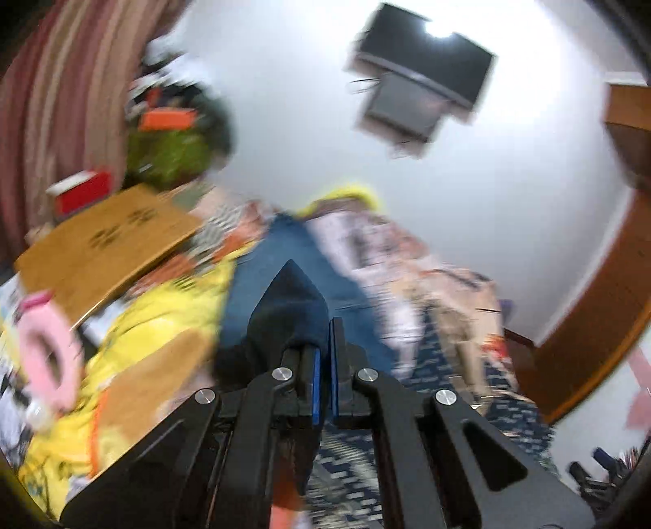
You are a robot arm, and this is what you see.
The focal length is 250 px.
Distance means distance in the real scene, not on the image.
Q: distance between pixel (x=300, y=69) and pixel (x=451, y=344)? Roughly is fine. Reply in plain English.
About 148 cm.
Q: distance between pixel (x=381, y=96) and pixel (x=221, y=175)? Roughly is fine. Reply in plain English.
About 111 cm.
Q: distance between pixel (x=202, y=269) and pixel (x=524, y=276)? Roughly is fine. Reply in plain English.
About 199 cm.
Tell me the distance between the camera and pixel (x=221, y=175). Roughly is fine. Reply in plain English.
149 cm, roughly.
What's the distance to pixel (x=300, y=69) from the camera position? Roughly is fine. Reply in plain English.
Approximately 111 cm.
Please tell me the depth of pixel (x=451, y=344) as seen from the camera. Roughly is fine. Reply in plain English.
About 41 cm.
